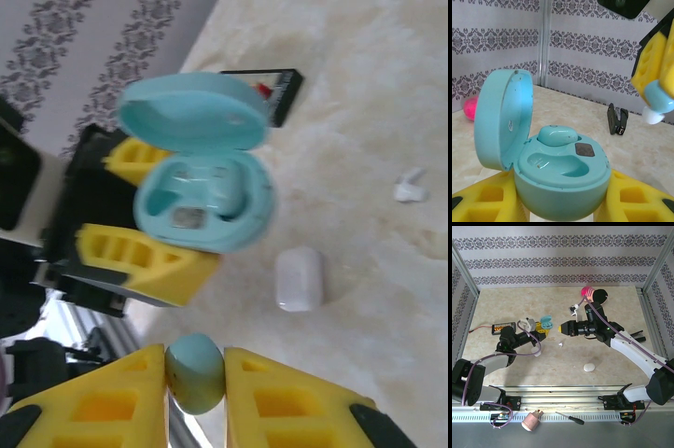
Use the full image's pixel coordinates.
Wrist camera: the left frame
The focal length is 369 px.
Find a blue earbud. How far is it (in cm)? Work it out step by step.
Location: (194, 368)
Edges: (190, 335), (203, 414)
Size in the image = sqrt((203 - 190)**2 + (414 - 335)**2) = 80 px
True size ~ 1.8 cm
Distance from the camera = focal length * true size / size in the image = 369 * 1.8 / 80 = 8.3 cm
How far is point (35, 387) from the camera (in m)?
0.398
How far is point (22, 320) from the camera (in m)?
0.285
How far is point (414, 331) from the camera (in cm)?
27.3
